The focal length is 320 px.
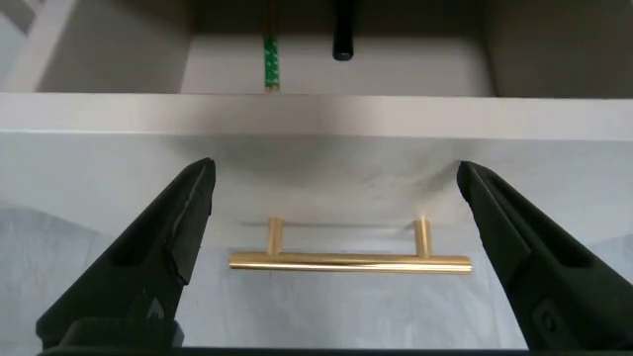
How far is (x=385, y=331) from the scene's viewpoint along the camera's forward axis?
1.989ft

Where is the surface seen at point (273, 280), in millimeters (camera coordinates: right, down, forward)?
(-80, 211, 645)

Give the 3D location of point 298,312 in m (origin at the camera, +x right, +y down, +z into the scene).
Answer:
(-0.030, 0.267, 0.624)

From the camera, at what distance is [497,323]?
0.604 meters

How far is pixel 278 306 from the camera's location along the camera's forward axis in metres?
0.630

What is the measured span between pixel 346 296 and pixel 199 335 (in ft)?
0.964

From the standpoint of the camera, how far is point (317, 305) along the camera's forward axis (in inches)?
24.70

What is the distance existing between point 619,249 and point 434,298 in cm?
39.8

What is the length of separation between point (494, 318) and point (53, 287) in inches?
34.59

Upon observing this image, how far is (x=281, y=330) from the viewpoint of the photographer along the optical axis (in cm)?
61.4

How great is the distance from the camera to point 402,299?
0.626m

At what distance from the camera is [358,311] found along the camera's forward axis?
621 millimetres

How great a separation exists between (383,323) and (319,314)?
4.76 inches

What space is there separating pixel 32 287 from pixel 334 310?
2.036 ft

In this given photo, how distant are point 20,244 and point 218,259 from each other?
43.8 centimetres

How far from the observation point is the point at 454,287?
630 millimetres

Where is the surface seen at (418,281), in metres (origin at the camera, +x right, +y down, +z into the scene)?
(0.207, 0.210, 0.635)

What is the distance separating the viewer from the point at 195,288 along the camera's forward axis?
0.647m
